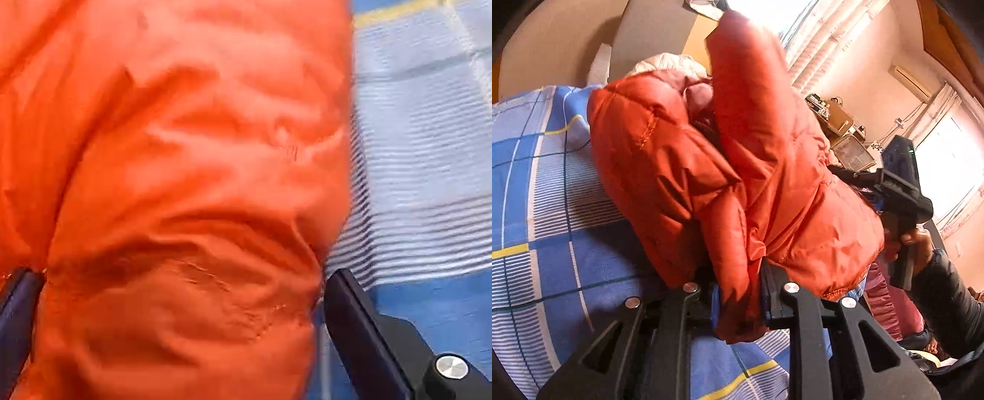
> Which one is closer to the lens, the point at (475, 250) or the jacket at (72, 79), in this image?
jacket at (72, 79)
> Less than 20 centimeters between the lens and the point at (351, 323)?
yes
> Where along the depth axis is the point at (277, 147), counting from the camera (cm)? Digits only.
10.5
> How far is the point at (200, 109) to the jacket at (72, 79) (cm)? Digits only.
3.5
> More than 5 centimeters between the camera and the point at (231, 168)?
yes
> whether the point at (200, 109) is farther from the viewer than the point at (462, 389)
yes
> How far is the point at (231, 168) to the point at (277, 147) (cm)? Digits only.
1.4
